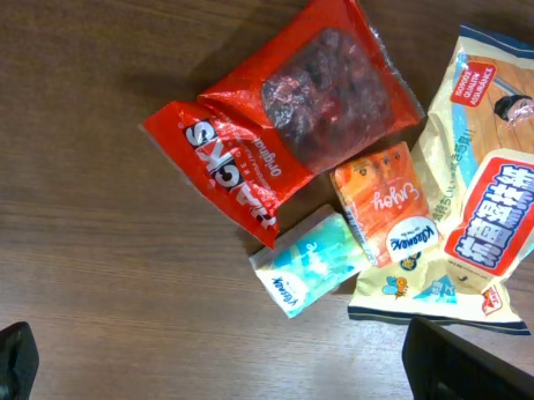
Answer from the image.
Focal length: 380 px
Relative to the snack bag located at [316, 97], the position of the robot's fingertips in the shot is lower.
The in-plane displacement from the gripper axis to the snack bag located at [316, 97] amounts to 0.058 meters to the right and 0.032 meters up.
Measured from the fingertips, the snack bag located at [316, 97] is 0.180 meters away.
